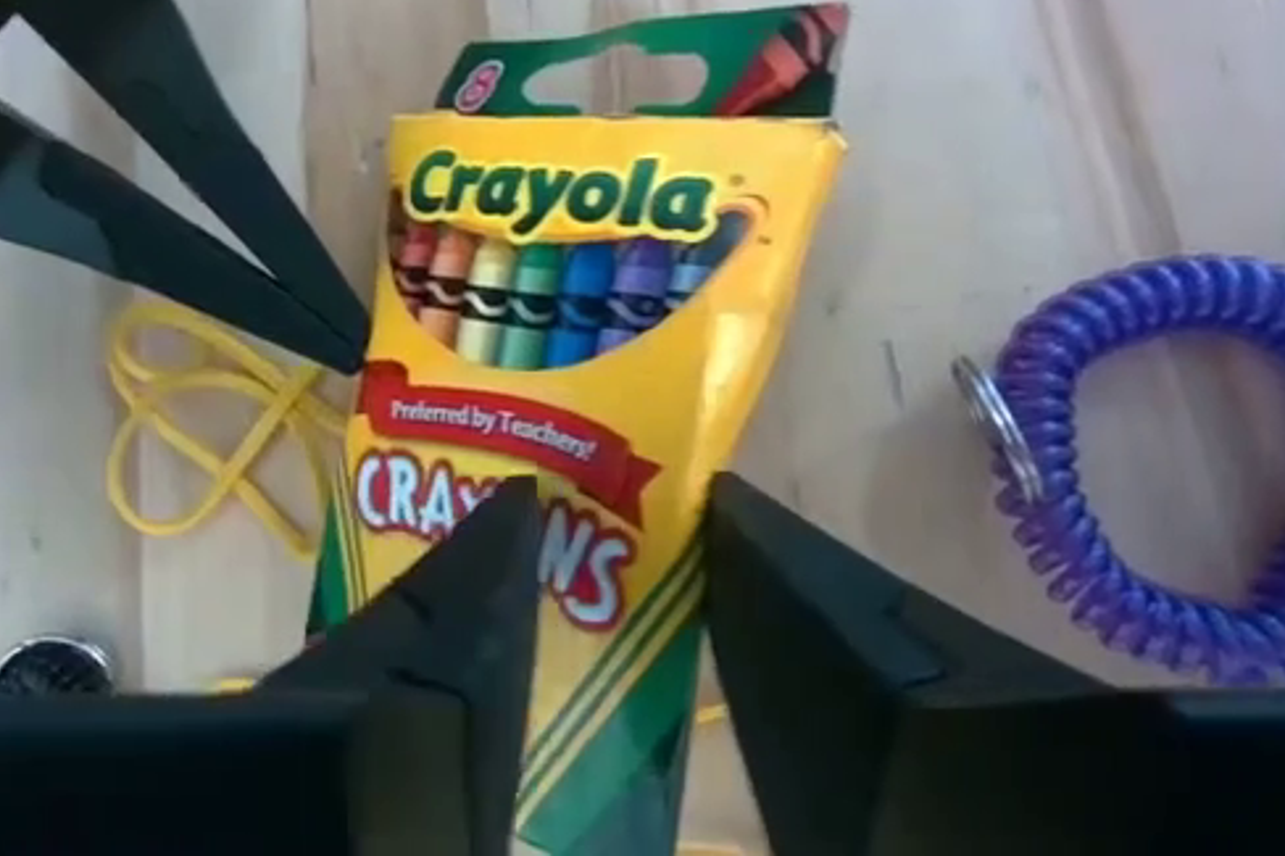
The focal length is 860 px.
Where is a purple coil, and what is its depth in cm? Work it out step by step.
Pixel: (1262, 641)
Edge pixels: (1198, 256), (1198, 667)
Span in pixels = 667 - 256 = 411 px
Real span: about 5.2 cm
Depth = focal length * real span / span in pixels = 860 * 5.2 / 411 = 10.9 cm
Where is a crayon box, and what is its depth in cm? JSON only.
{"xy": [601, 235], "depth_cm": 10.5}
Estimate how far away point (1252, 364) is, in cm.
11.5
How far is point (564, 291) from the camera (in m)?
0.107
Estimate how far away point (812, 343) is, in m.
0.136
